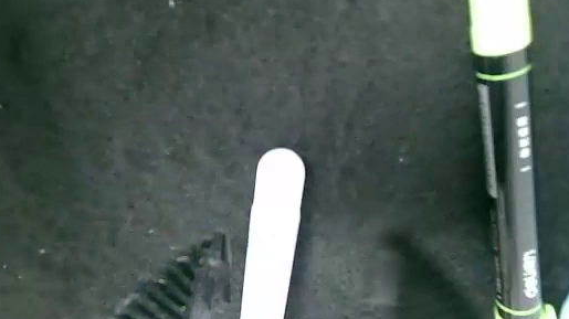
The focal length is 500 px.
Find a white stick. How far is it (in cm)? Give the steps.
Position in the image: (273, 227)
Opposite edges: (242, 300), (285, 305)
Size in the image = √((285 − 242)² + (305 − 300)²) = 43 px
Real size ≈ 1.2 cm
Depth = focal length × real size ÷ size in the image = 500 × 1.2 ÷ 43 = 14.0 cm
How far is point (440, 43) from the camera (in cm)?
10.8
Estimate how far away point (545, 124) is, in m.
0.115
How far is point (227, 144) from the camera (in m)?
0.123
